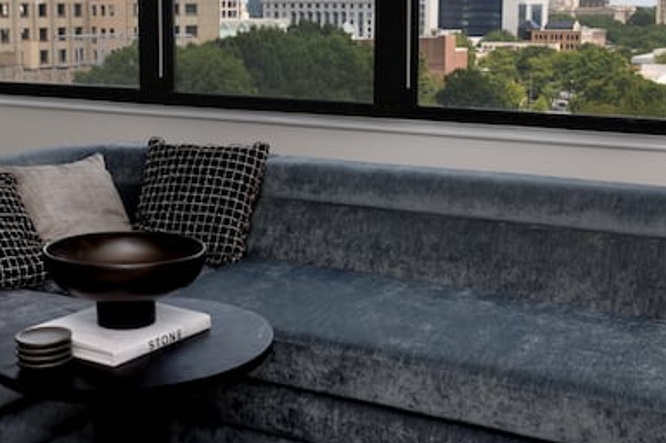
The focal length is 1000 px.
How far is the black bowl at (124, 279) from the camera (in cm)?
206.4
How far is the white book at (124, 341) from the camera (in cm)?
203.0
